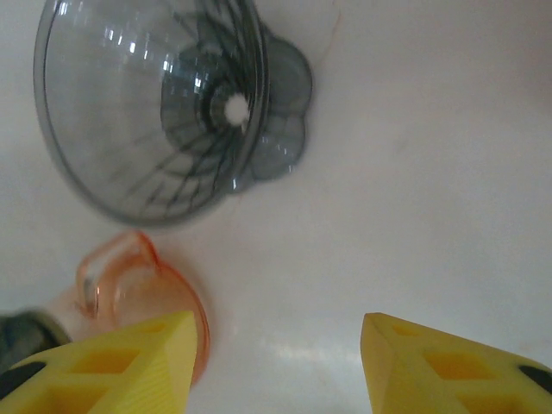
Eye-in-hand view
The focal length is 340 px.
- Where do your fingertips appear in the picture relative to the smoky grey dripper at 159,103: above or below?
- below
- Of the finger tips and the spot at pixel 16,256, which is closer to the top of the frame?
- the spot at pixel 16,256
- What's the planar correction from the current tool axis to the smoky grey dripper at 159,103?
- 5.9 cm left and 4.3 cm up
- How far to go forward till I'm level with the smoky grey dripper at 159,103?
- ~10.3 cm
